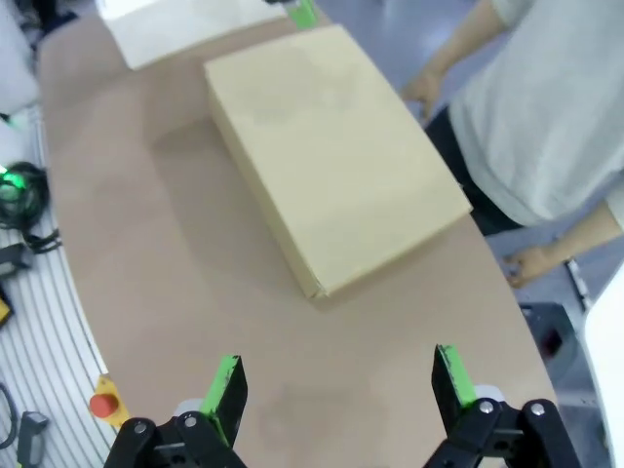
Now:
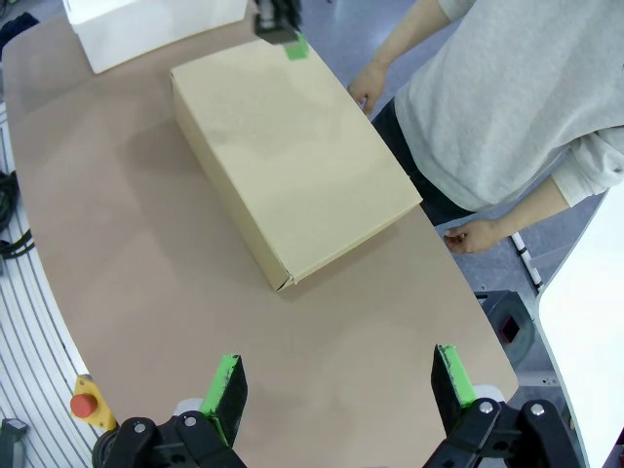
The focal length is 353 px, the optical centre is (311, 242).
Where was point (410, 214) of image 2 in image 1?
[459, 223]
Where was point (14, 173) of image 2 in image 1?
[45, 169]
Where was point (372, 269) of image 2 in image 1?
[415, 280]
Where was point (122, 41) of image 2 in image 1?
[156, 37]
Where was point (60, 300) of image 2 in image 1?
[85, 298]
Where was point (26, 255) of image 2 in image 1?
[56, 251]
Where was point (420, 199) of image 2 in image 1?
[470, 207]
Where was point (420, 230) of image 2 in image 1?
[467, 239]
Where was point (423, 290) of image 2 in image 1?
[468, 303]
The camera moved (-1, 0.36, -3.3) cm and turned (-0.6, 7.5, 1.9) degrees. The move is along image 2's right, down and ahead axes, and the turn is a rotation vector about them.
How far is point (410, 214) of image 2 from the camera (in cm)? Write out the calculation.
Same point in image 1: (459, 223)
Lens distortion: too large to triangulate
Depth ~ 59.3 cm
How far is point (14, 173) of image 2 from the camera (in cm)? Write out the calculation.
Same point in image 1: (45, 169)
Lens distortion: too large to triangulate
Depth ~ 53.2 cm
